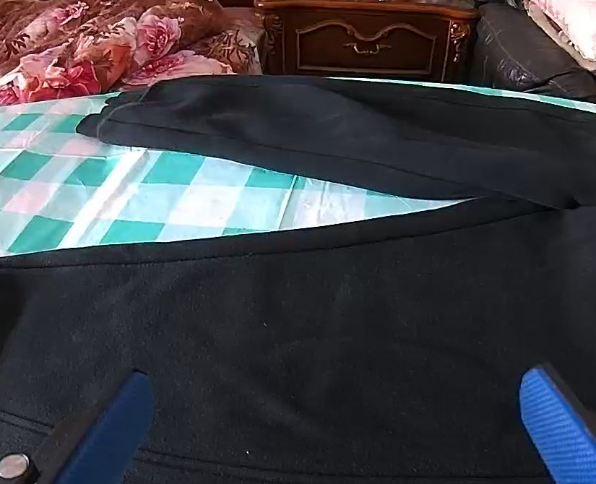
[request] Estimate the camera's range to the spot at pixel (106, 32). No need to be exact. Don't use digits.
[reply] Ninety-four centimetres
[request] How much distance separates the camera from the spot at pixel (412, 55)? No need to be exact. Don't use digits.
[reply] One hundred eleven centimetres
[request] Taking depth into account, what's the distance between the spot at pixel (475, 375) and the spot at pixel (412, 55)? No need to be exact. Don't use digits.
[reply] One hundred four centimetres
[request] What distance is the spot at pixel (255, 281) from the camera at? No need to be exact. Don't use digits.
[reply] Thirty-six centimetres
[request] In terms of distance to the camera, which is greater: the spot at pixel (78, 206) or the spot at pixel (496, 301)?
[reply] The spot at pixel (78, 206)
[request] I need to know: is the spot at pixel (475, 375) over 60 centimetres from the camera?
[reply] No
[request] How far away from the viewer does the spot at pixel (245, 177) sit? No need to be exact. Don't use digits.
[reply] Forty-seven centimetres
